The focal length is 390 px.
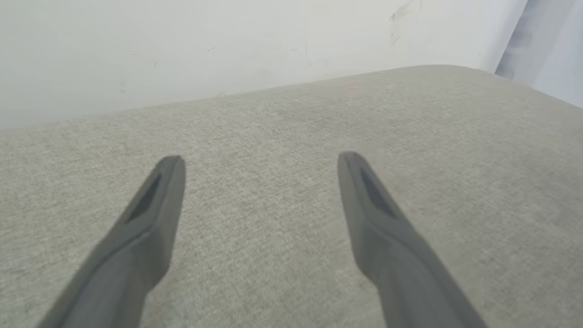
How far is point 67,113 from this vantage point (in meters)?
0.409

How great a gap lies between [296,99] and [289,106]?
1.5 centimetres

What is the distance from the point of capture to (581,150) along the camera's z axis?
1.073ft

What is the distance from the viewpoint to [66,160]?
0.212 metres

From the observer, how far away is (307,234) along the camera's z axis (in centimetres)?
18.6

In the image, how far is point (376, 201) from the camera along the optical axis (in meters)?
0.090

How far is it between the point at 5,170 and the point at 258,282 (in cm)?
15.0

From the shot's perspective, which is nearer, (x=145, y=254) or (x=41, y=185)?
(x=145, y=254)

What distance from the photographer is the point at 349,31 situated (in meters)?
0.616

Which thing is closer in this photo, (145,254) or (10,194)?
(145,254)

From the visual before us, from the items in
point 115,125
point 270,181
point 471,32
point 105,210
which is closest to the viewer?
point 105,210

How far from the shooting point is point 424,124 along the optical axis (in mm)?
321

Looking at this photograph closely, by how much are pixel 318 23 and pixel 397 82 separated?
0.697 ft

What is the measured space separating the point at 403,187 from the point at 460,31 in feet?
2.217

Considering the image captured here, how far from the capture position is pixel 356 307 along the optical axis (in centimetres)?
15.6

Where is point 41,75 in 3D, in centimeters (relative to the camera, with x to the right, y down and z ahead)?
(-25.1, -8.9, 37.4)

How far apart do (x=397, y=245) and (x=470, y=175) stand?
0.671ft

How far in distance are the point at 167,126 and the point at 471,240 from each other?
0.198 metres

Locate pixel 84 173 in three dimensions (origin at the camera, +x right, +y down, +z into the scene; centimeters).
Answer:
(-11.1, 0.5, 20.4)

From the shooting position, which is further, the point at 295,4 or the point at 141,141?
the point at 295,4

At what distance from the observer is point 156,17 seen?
418 mm

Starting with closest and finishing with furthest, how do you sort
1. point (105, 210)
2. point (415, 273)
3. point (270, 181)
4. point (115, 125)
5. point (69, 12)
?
point (415, 273) < point (105, 210) < point (270, 181) < point (115, 125) < point (69, 12)

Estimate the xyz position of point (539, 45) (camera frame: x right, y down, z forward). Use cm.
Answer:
(53.4, -25.5, 82.0)
